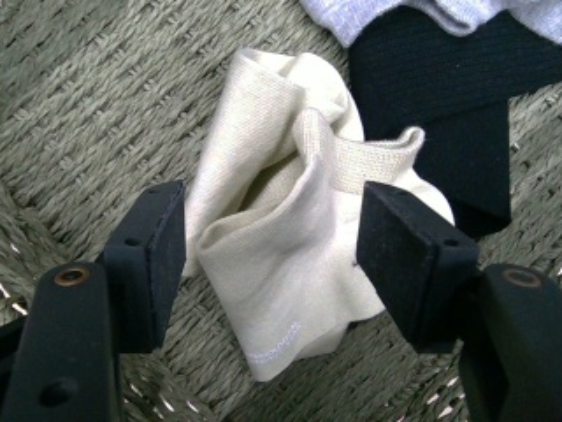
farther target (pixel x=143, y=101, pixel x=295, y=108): pixel x=143, y=101
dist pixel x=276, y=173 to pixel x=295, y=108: 27mm
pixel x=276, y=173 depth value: 146mm
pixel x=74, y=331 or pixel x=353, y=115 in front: pixel x=74, y=331
